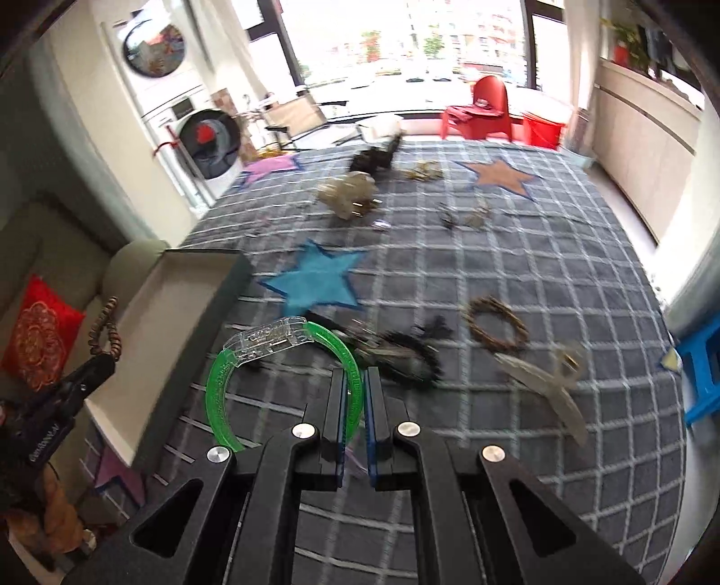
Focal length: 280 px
What's the depth to the spot at pixel column 229, row 310? Use millimetres. Tell me briefly. That's 311 mm.
Determine whether the spot at pixel column 308, row 209 is positioned farther from the camera than the spot at pixel column 277, row 427. Yes.
Say which is more distant from the camera: the spot at pixel column 313, row 271 or the spot at pixel column 426, row 489. Tell me briefly. It's the spot at pixel column 313, row 271.
How far back from the lens is the spot at pixel column 494, row 115? Use millimetres. Tell me briefly. It's roughly 1145 mm from the lens.
